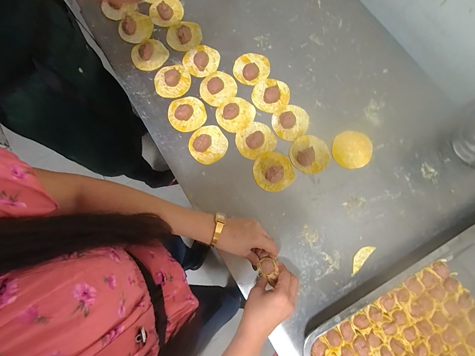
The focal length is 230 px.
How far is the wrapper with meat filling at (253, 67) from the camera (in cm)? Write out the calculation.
Edges: (232, 69), (270, 69)
Physical size ~ 8.6 cm
Size in pixels = 270 - 232 = 38 px
Depth = focal length * physical size / size in pixels = 230 * 8.6 / 38 = 52.1 cm
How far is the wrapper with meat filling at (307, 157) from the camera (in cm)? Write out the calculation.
Edges: (288, 154), (330, 154)
Physical size ~ 8.7 cm
Size in pixels = 330 - 288 = 42 px
Depth = focal length * physical size / size in pixels = 230 * 8.7 / 42 = 47.6 cm
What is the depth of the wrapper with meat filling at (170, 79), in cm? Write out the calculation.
Edges: (154, 81), (191, 81)
Physical size ~ 8.5 cm
Size in pixels = 191 - 154 = 37 px
Depth = focal length * physical size / size in pixels = 230 * 8.5 / 37 = 52.8 cm
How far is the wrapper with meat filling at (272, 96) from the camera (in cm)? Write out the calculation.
Edges: (251, 96), (289, 96)
Physical size ~ 8.7 cm
Size in pixels = 289 - 251 = 38 px
Depth = focal length * physical size / size in pixels = 230 * 8.7 / 38 = 52.7 cm
